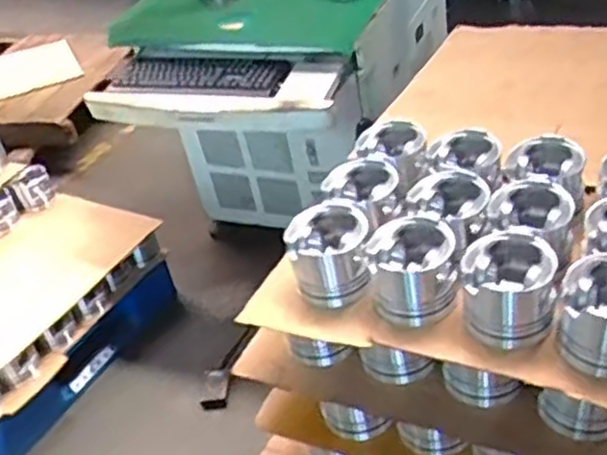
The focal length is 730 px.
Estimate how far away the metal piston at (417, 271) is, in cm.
95.8
